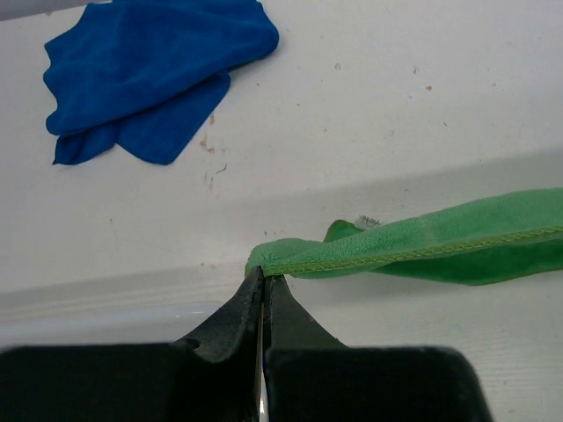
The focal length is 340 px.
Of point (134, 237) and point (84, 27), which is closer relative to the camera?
point (134, 237)

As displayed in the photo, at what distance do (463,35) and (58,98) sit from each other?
497 mm

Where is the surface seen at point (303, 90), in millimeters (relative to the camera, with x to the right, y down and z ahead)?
(20, -145, 404)

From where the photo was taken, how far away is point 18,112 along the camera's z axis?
1.444 feet

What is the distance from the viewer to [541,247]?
1.074 ft

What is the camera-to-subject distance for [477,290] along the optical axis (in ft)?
1.12

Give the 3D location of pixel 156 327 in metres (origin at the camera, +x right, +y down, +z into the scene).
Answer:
(-0.141, 0.122, 0.367)

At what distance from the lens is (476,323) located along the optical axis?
0.34 m

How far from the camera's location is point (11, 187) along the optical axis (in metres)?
0.42

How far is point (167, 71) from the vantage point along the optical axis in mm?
393

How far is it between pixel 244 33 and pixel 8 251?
1.244 feet

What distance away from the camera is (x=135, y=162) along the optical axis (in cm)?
40.8

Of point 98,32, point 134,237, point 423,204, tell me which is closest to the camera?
point 423,204

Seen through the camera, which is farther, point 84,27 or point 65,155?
point 84,27

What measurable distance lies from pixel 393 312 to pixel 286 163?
19.6 cm

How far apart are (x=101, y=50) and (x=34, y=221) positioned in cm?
22.1

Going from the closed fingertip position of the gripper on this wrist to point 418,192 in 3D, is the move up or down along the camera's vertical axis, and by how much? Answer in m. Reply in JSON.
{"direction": "up", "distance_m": 0.048}

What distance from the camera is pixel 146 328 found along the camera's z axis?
368mm

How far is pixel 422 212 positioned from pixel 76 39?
18.92 inches

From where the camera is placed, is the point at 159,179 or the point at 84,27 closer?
the point at 159,179

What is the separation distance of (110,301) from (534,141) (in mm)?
495

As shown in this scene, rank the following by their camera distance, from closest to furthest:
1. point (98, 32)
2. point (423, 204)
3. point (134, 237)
point (423, 204) → point (134, 237) → point (98, 32)

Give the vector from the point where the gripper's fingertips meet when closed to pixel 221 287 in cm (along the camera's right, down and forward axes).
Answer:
(-6.3, 5.4, 22.1)

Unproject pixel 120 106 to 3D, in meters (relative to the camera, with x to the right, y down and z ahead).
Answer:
(-0.192, -0.123, 0.391)

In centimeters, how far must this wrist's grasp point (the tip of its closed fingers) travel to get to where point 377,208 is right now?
24.5

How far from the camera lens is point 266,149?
0.39 meters

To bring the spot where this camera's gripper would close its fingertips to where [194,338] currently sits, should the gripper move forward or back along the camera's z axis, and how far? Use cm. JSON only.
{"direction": "back", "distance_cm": 7.2}
